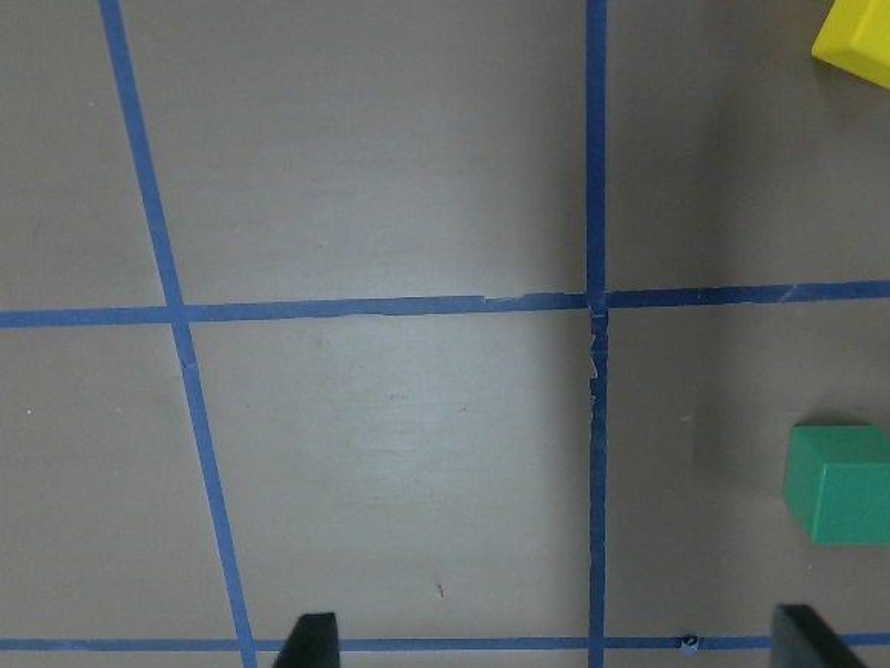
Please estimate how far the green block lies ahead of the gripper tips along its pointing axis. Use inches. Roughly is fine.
8 inches
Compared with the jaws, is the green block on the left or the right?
right
